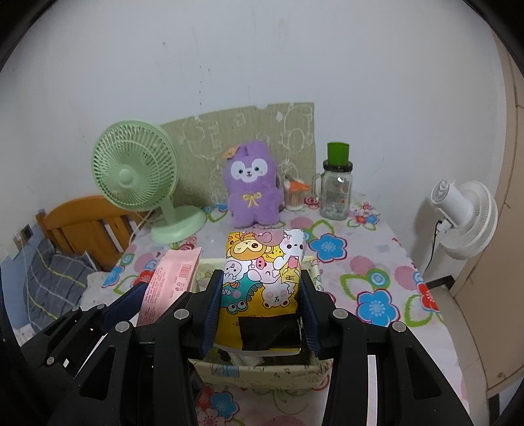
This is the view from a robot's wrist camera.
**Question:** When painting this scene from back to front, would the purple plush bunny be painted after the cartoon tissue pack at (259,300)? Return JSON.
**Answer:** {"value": "no"}

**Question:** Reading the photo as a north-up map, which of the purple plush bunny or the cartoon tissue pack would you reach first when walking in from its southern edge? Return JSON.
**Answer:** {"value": "the cartoon tissue pack"}

